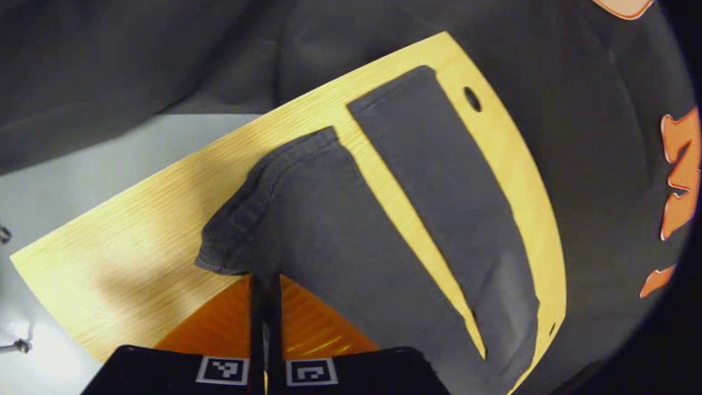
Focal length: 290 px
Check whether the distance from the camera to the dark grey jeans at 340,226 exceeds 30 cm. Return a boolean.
False
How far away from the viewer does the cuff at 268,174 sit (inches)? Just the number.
7.9
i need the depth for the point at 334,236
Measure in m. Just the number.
0.225
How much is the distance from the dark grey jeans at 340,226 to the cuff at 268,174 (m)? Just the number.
0.074
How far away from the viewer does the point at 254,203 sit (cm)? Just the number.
19.1
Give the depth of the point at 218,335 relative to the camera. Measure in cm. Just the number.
8.6
